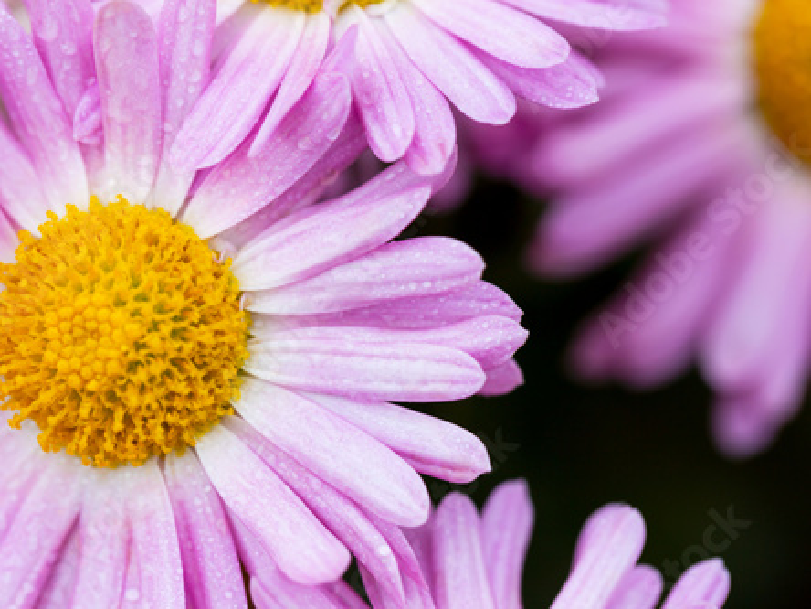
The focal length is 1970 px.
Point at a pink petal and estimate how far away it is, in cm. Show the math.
Pixel: (377, 278)
Edge pixels: (247, 308), (479, 256)
Size in the image = sqrt((479 - 247)^2 + (308 - 256)^2) = 238 px
Actual size: about 1.5 cm
Distance = focal length * actual size / size in the image = 1970 * 1.5 / 238 = 12.4 cm
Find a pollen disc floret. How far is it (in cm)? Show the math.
Pixel: (115, 333)
Edge pixels: (15, 256), (227, 414)
Size in the image = sqrt((227 - 15)^2 + (414 - 256)^2) = 264 px
Actual size: about 1.7 cm
Distance = focal length * actual size / size in the image = 1970 * 1.7 / 264 = 12.7 cm
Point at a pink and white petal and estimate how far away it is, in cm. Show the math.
Pixel: (455, 335)
Edge pixels: (256, 331), (525, 341)
Size in the image = sqrt((525 - 256)^2 + (341 - 331)^2) = 269 px
Actual size: about 1.7 cm
Distance = focal length * actual size / size in the image = 1970 * 1.7 / 269 = 12.4 cm
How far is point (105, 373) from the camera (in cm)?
12.4
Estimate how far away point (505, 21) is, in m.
0.127
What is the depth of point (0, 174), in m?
0.131
